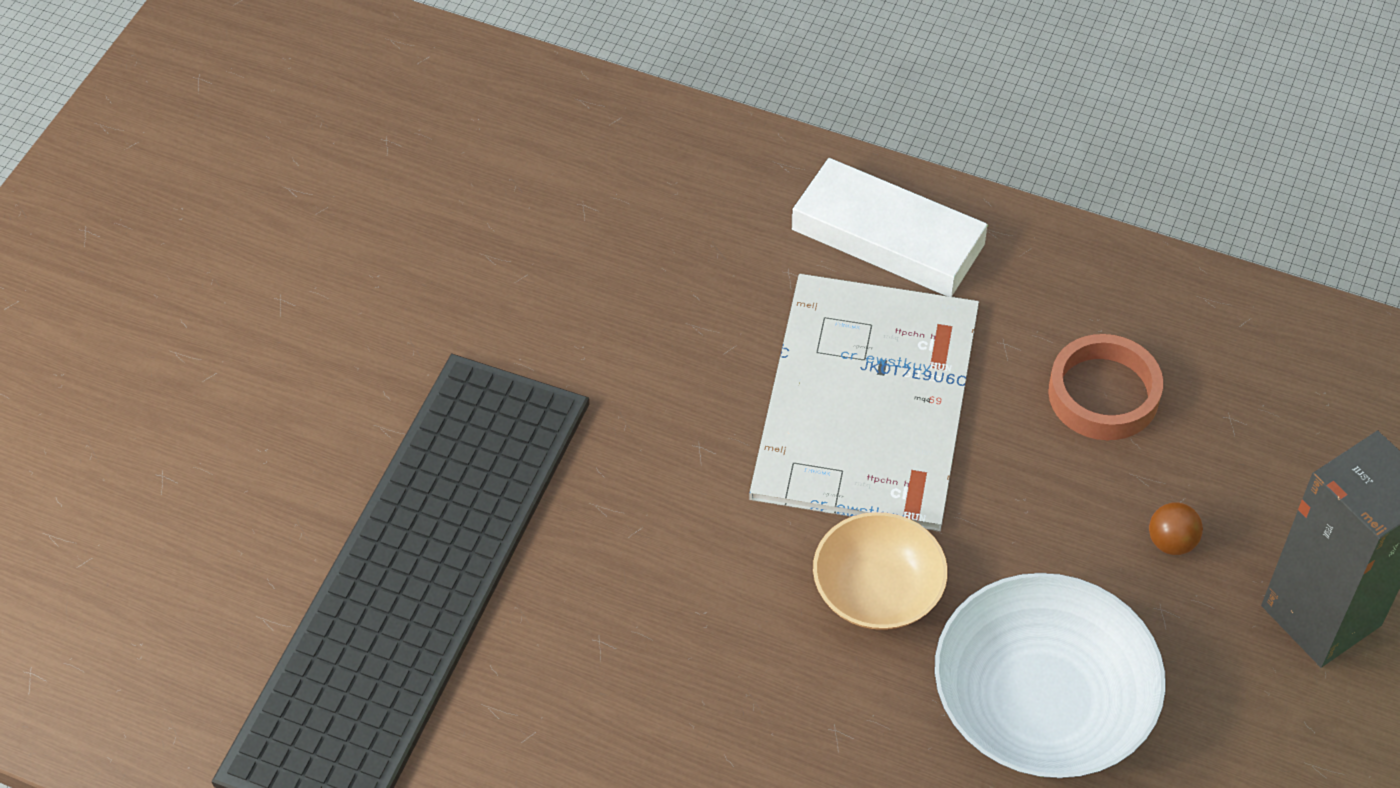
estimated depth of the surface at (935, 241): 2.01 m
the bowl near (1050, 675) distance from lens: 1.80 m
camera range to the book near (866, 401): 1.94 m
the book near (866, 401) → the bowl near (1050, 675) length: 0.29 m
the box near (889, 227) depth value: 2.02 m
lens-to-surface at (1148, 639) distance: 1.77 m
viewer distance to the surface at (362, 270): 2.04 m
dist the box near (889, 227) to the surface at (1169, 549): 0.39 m
